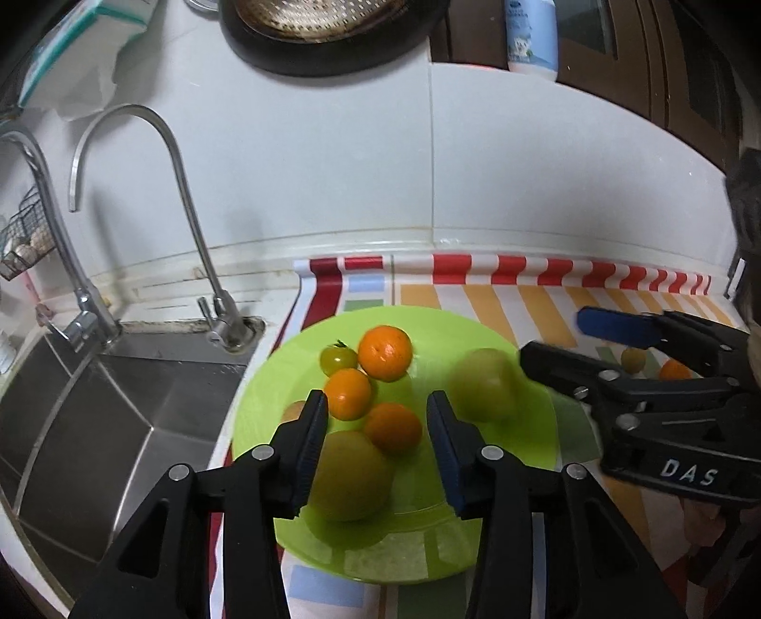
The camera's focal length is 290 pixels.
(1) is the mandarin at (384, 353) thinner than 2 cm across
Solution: no
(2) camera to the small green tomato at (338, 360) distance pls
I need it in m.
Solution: The small green tomato at (338, 360) sits about 0.211 m away.
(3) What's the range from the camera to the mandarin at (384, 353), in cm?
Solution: It's roughly 20.4 cm from the lens.
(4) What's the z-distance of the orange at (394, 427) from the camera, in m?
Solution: It's 0.156 m away.
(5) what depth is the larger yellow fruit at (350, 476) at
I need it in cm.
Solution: Approximately 12.4 cm.
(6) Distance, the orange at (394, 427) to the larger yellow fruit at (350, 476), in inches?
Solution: roughly 1.6 in
